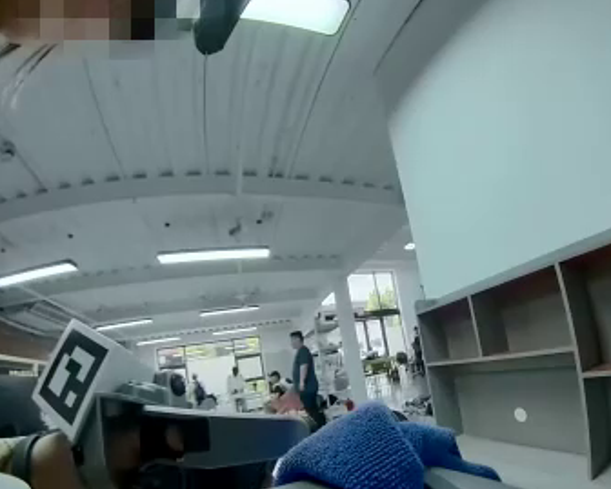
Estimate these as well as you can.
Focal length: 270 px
Which one is farther, camera-wise: point [388, 379] or point [326, 362]? point [326, 362]
What's the length of the vector from point [597, 266] to point [359, 228]? 11.3 ft
checking depth order, point [475, 351] or point [597, 266] nearer the camera? point [597, 266]
how far away is point [388, 379] from point [326, 362] 3.8 ft
Identify whichever of point [468, 375] and point [340, 180] lies farther from the camera. point [340, 180]
Let me know the depth of point [359, 228]. 12.7 ft
